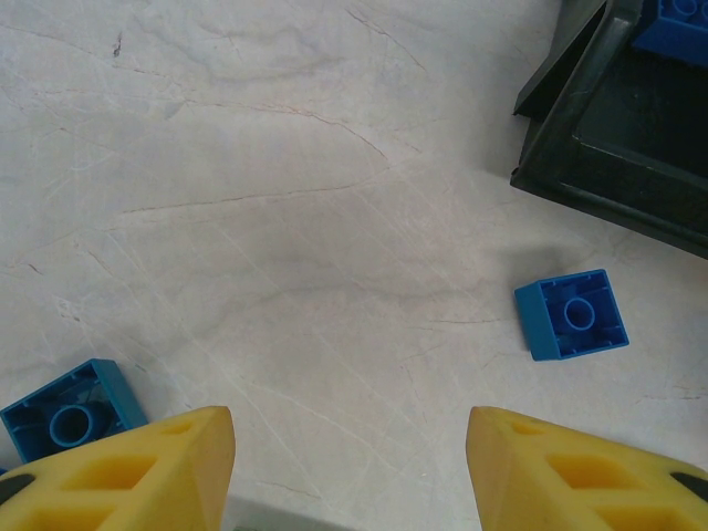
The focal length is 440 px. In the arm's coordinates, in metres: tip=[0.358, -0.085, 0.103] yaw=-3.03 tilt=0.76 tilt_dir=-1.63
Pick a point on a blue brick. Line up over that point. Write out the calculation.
Blue brick: pixel (672, 24)
Going straight down, the gripper lands at: (318, 416)
Offset right in the picture ≈ 0.168 m
Offset up in the picture ≈ 0.179 m
Picture right, in the arm's axes = (cos(yaw), sin(yaw)) = (cos(-3.03), sin(-3.03)) = (-0.994, -0.111)
Picture up, in the arm's axes = (-sin(yaw), cos(yaw)) = (0.111, -0.994)
Move = offset right * picture right + offset up * picture up = 0.168 * (-0.994, -0.111) + 0.179 * (0.111, -0.994) = (-0.147, -0.197) m
Goal = tip + move = (0.358, -0.085) + (-0.147, -0.197) = (0.211, -0.282) m
Length of the move = sqrt((-0.147)^2 + (-0.197)^2) = 0.246 m
Lined up before moving (within 0.02 m)? 0.246 >= 0.02, so no
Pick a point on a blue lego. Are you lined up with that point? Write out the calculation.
Blue lego: pixel (571, 320)
Going straight down, the gripper lands at: (318, 416)
Offset right in the picture ≈ 0.104 m
Offset up in the picture ≈ 0.037 m
Picture right, in the arm's axes = (cos(yaw), sin(yaw)) = (cos(-3.03), sin(-3.03)) = (-0.994, -0.111)
Picture up, in the arm's axes = (-sin(yaw), cos(yaw)) = (0.111, -0.994)
Move = offset right * picture right + offset up * picture up = 0.104 * (-0.994, -0.111) + 0.037 * (0.111, -0.994) = (-0.099, -0.048) m
Goal = tip + move = (0.358, -0.085) + (-0.099, -0.048) = (0.259, -0.133) m
Length of the move = sqrt((-0.099)^2 + (-0.048)^2) = 0.110 m
Lined up (within 0.02 m)? 0.110 >= 0.02, so no
